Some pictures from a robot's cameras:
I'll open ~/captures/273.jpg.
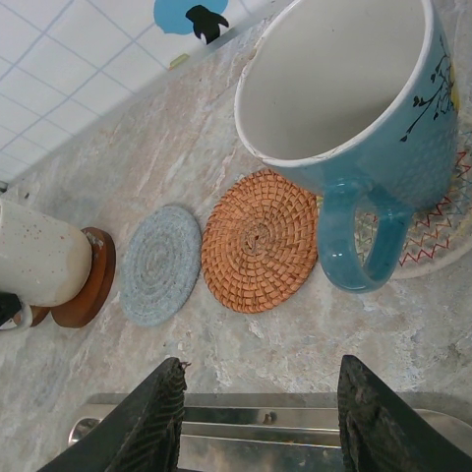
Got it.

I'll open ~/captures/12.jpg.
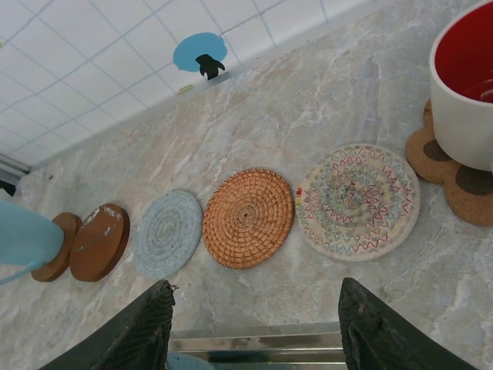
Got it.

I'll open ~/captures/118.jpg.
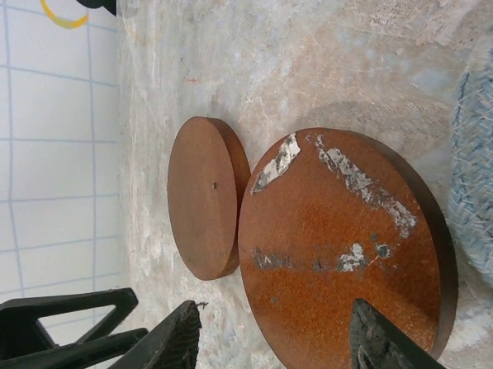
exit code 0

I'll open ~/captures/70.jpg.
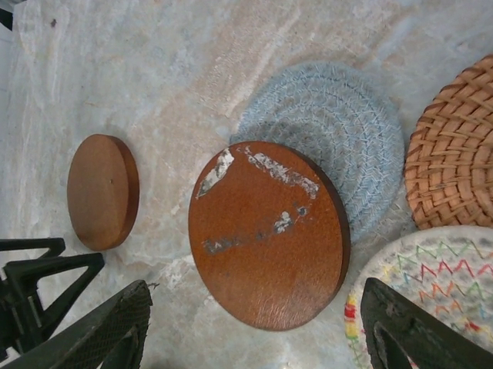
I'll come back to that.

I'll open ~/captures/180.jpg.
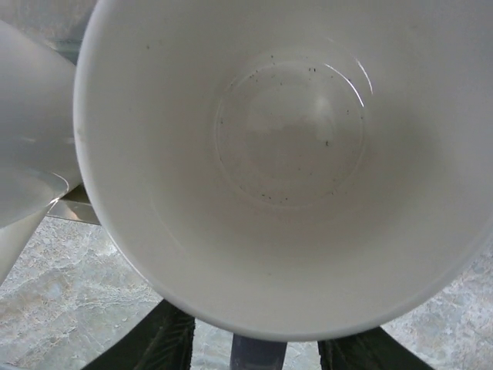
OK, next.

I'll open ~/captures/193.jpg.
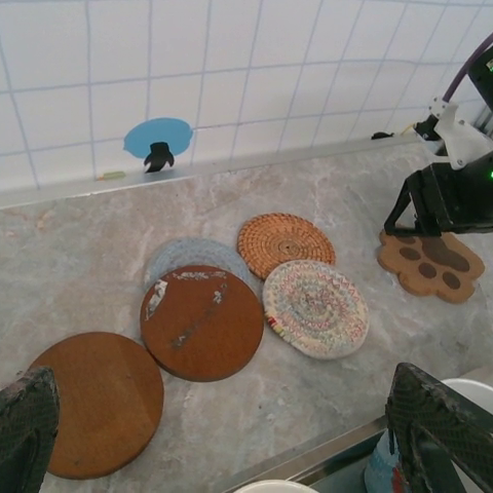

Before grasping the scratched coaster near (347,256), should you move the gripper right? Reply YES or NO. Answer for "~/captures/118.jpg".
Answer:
YES
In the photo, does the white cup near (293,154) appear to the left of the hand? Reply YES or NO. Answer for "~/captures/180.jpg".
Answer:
NO
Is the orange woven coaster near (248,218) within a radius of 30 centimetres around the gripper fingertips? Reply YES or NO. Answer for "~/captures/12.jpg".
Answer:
YES
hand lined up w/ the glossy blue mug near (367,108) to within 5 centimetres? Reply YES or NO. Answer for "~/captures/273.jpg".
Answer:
NO
